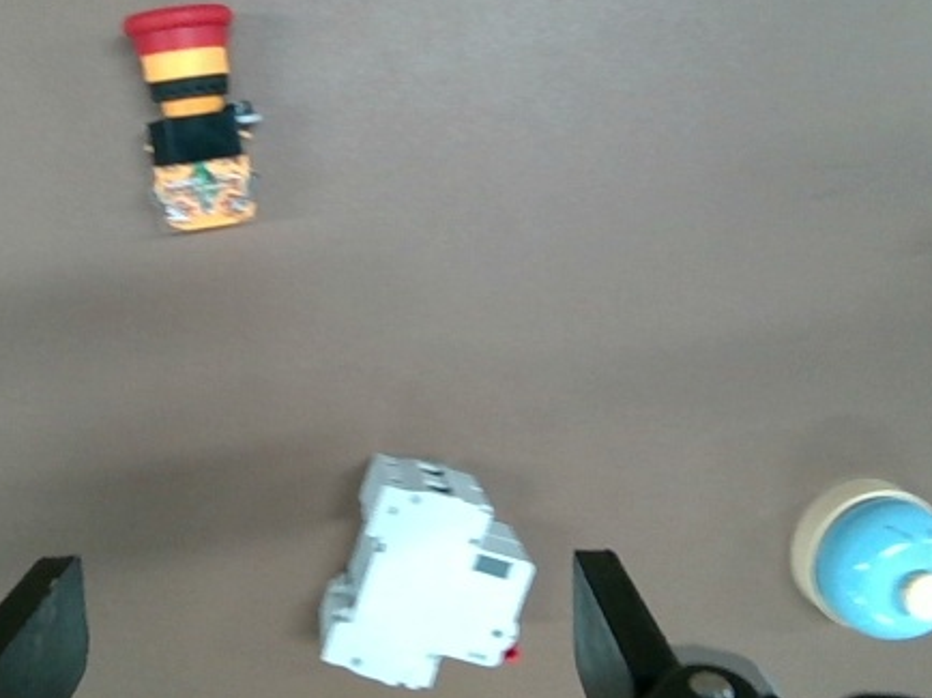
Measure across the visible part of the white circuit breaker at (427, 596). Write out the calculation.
Real span ≈ 8.4 cm
Edges: (398, 686), (468, 474)
Apparent span = √((468 − 398)² + (686 − 474)²) = 223 px
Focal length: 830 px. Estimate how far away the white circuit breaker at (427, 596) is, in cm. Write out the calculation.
Distance from the camera = focal length × real span ÷ apparent span = 830 × 8.4 ÷ 223 = 31.3 cm
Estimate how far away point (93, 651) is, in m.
0.337
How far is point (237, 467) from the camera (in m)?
0.333
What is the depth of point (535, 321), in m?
0.338
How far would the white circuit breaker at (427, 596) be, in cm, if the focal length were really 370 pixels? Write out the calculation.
Distance from the camera = focal length × real span ÷ apparent span = 370 × 8.4 ÷ 223 = 13.9 cm
